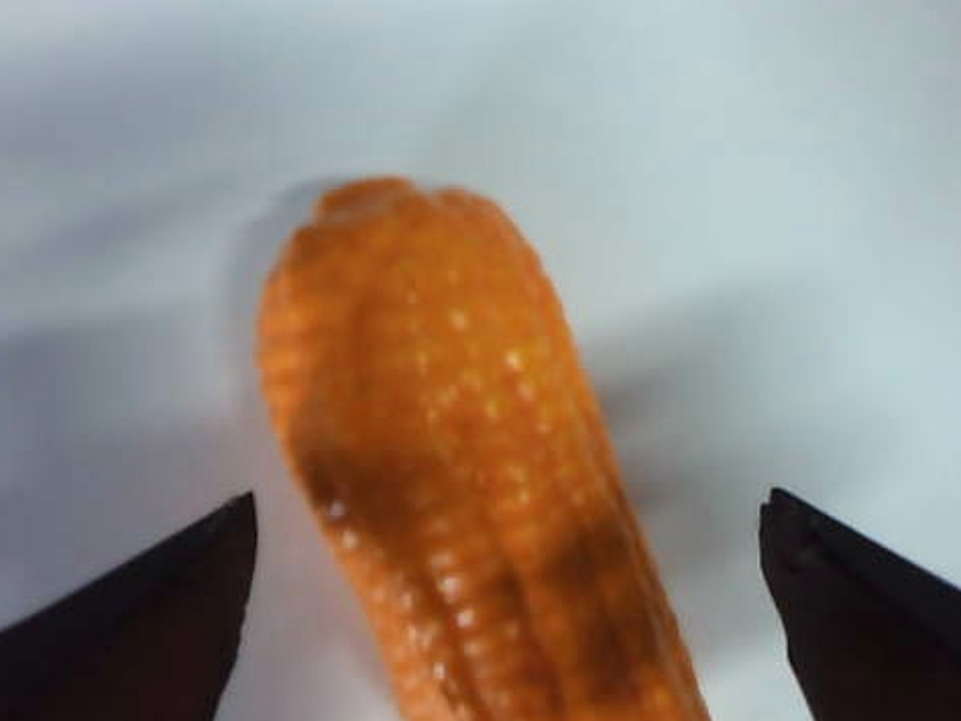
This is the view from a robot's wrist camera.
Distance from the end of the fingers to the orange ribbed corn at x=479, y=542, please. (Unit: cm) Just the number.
0.8
